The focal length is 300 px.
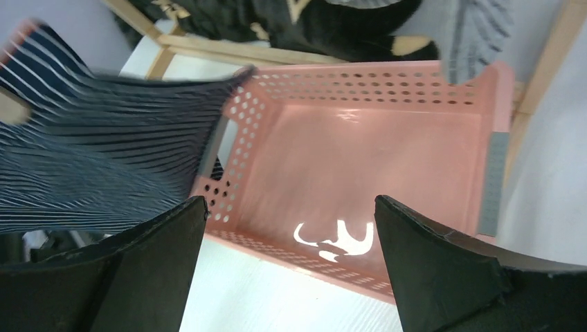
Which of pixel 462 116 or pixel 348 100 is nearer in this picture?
pixel 462 116

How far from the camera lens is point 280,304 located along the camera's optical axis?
0.345m

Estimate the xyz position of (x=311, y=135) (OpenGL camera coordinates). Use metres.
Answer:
(0.025, 0.042, -0.394)

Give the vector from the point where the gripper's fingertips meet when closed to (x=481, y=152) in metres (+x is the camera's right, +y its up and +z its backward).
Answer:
(0.168, 0.030, -0.112)

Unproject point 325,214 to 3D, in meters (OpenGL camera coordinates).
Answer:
(0.040, -0.055, -0.352)

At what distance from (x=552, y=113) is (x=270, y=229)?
1.053 ft

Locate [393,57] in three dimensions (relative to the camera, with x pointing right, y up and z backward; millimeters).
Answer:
(108, 117, -316)

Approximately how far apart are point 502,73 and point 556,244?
0.154 metres

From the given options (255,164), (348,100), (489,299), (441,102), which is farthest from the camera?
(255,164)

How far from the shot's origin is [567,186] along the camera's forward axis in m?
0.263

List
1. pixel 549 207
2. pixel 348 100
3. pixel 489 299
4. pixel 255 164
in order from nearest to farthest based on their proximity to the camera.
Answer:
pixel 489 299
pixel 549 207
pixel 348 100
pixel 255 164

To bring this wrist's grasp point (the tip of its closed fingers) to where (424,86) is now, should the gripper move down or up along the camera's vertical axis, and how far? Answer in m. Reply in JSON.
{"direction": "up", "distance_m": 0.097}

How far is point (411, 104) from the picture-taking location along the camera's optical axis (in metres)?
0.331

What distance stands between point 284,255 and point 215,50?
0.355 meters

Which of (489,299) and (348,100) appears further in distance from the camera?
(348,100)

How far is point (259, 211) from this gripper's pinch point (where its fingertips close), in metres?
0.250

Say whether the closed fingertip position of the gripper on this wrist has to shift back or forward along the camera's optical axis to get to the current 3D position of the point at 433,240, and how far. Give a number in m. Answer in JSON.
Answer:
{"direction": "back", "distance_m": 0.062}

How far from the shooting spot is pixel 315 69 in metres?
0.325

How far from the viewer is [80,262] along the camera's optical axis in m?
0.066

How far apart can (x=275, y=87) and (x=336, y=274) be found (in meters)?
0.241

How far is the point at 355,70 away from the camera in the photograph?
30.5 centimetres

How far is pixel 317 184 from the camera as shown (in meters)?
0.369

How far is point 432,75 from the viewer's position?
0.278 metres

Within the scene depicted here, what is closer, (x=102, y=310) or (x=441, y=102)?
(x=102, y=310)

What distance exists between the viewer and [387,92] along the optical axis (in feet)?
1.065

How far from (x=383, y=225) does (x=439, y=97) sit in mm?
225

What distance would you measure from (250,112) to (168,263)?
32.2 cm
